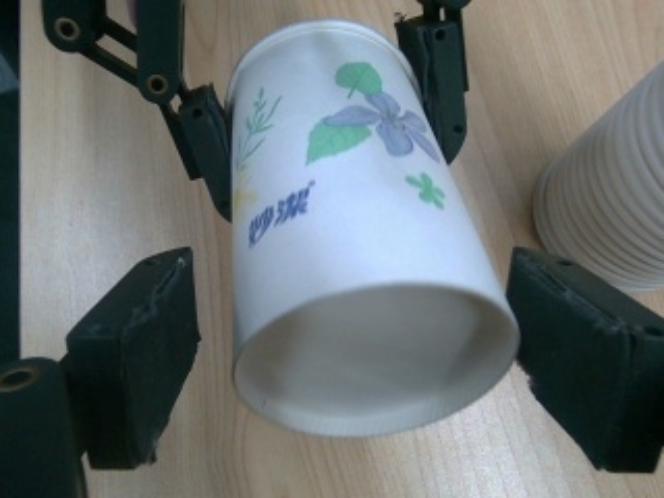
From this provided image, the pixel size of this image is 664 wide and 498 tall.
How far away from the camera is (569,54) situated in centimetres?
23.7

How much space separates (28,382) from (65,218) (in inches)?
6.54

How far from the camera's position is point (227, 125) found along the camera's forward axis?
122 mm

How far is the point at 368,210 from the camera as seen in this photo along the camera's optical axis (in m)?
0.076

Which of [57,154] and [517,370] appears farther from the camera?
[57,154]

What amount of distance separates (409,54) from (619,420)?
103 mm

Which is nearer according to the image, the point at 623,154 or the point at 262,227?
the point at 262,227

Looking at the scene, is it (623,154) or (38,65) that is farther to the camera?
(38,65)

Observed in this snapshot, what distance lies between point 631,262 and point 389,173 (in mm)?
135

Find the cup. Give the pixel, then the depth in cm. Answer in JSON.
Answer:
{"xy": [360, 250], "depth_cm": 7.1}

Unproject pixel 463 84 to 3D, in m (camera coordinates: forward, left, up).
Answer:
(0.128, -0.037, 0.046)

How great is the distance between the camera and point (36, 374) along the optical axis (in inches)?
2.41

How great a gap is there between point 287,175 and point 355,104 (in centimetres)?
2.3

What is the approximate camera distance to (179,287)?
0.085 m

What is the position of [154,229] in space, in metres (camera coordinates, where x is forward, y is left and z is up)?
(0.202, 0.081, 0.009)

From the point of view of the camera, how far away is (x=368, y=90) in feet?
0.327

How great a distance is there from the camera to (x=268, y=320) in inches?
2.86

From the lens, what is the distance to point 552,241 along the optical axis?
199mm
